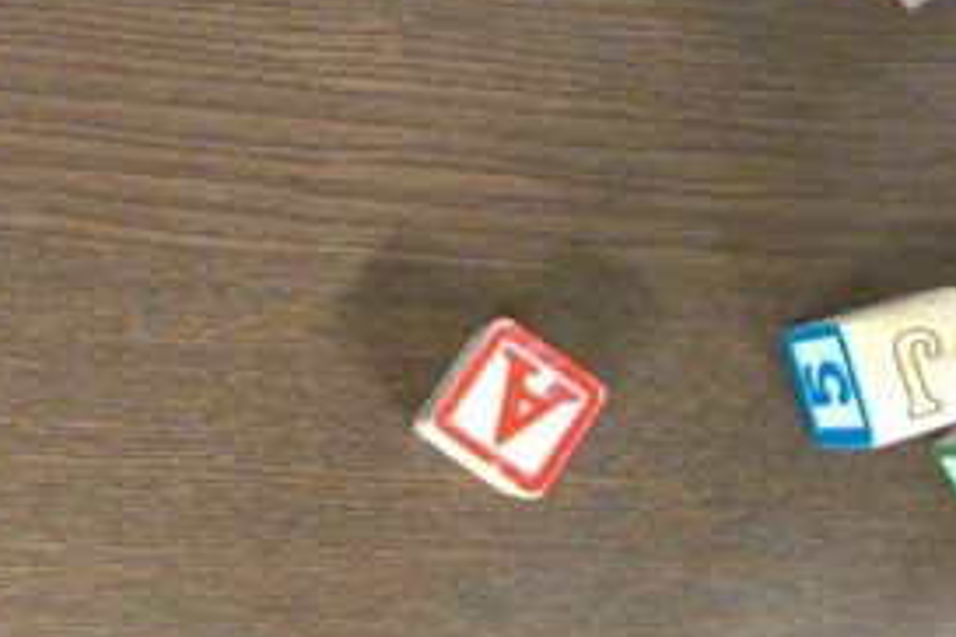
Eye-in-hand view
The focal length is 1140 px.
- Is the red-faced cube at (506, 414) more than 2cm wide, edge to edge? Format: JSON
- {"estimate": true}
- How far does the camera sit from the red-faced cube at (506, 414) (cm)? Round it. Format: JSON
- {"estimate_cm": 25}
